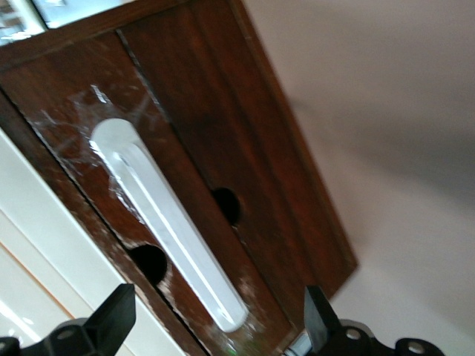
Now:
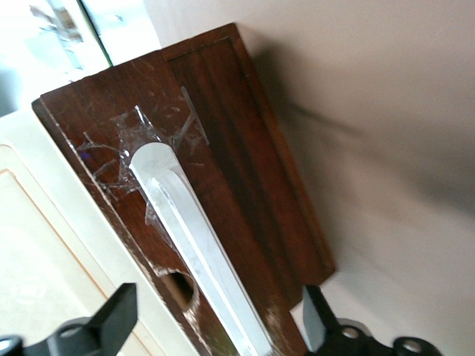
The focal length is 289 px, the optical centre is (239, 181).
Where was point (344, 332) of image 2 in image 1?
on the gripper
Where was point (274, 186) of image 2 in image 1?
[288, 173]
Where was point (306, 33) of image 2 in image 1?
out of view
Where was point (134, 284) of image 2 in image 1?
on the gripper
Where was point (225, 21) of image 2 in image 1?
out of view
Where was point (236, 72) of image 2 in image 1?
[235, 32]
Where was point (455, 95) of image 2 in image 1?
out of view
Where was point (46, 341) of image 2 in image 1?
on the gripper
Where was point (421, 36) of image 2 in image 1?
out of view
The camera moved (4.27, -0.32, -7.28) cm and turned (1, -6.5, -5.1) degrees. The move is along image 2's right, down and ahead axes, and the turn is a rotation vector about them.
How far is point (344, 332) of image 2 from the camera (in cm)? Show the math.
Match in image 1: it moves with the camera, so can't triangulate
Depth ≈ 10.5 cm
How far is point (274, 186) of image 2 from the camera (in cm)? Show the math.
Match in image 1: (288, 173)
Lens distortion: small
Without the rotation = (288, 173) rotated by (-1, 6.5, 5.1) degrees = (323, 184)
Disparity in x = 323 - 274 = 49 px
Pixels from centre = 323 - 239 = 84 px
Depth = (focal length · move right - pixels from centre · move ahead) / disparity = (289 · 4.27 - 84 · (-7.28)) / 49 = (1234.03 - (-611.52)) / 49 = 1845.55 / 49 = 37.7 cm
